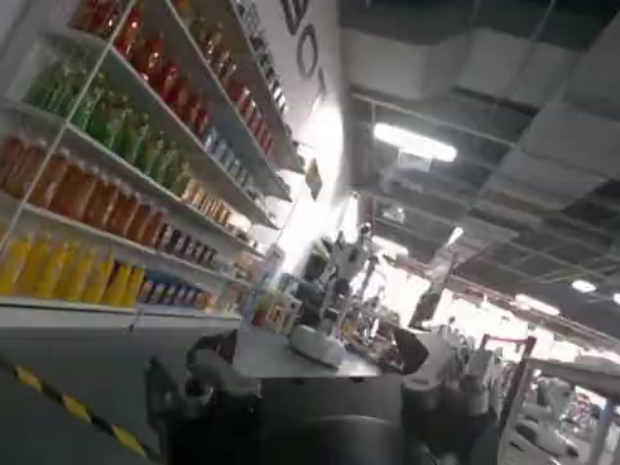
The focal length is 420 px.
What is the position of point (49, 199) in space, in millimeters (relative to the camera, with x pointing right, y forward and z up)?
(-877, 1380, 113)

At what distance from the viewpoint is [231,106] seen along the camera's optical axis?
2.339m

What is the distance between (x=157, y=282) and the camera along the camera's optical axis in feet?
8.003

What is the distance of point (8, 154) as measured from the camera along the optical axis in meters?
1.308

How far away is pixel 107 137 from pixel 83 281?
60.8 cm

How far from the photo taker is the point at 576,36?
3300 millimetres

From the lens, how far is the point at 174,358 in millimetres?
2054

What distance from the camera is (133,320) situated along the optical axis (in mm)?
2259

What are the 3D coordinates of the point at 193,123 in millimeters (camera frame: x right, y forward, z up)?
(-578, 2069, 541)

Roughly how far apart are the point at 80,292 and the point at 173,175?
0.723m

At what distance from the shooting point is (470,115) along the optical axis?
5.147 meters

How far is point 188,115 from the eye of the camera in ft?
6.589

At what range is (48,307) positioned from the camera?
1.549 m

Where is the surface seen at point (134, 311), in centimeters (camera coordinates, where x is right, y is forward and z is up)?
(-94.2, 220.4, -42.2)
